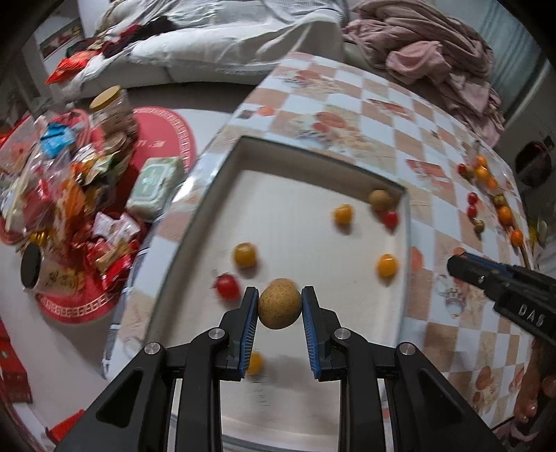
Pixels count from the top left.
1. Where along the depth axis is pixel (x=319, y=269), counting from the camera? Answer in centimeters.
around 20.7 cm
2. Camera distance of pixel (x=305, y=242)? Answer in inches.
around 8.6 in
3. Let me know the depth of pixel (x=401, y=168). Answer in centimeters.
around 28.0 cm
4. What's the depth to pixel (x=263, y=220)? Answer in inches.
around 8.8 in
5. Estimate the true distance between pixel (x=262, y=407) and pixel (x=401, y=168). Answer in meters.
around 0.356 m
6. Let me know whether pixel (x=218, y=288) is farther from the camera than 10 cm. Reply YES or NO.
YES
